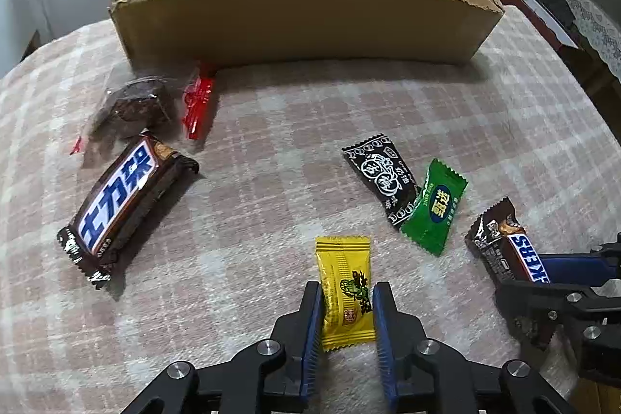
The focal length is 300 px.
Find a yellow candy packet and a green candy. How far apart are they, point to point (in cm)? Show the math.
Yellow candy packet: pixel (344, 258), depth ≈ 12.9 cm
Green candy: pixel (427, 227), depth ≈ 14.2 cm
Offset in the image plane ≈ 4.2 cm
Depth offset = 14.2 - 12.9 = 1.3 cm
Straight-line distance = √(offset in the image plane² + depth offset²) = √(4.2² + 1.3²) = 4.4 cm
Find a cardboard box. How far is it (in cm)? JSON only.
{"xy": [421, 7], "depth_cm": 14.1}
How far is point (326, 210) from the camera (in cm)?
14.1
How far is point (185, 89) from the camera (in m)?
0.128
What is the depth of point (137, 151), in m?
0.107
